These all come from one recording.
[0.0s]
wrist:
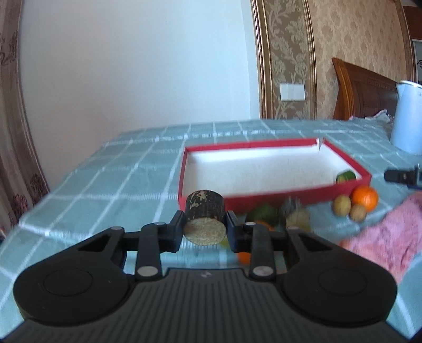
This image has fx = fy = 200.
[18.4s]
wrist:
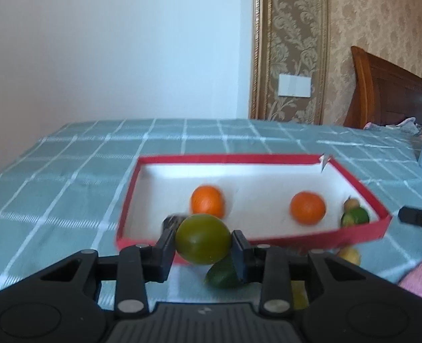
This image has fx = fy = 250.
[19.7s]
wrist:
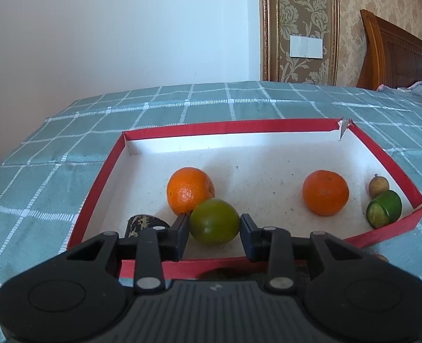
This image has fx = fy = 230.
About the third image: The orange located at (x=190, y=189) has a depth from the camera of 6.7 inches.
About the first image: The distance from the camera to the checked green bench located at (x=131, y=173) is 15.3 inches.
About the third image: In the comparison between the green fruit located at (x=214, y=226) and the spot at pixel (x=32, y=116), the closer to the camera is the green fruit located at (x=214, y=226).
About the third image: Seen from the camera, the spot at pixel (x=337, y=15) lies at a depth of 27.5 inches.
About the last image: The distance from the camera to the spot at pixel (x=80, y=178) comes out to 10.2 inches.
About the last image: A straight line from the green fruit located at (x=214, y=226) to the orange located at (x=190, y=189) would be 1.8 inches long.
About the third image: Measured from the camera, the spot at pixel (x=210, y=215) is 5.3 inches away.
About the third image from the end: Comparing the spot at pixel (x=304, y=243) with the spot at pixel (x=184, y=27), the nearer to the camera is the spot at pixel (x=304, y=243).
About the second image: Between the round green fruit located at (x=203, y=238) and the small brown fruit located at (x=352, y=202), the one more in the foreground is the round green fruit.
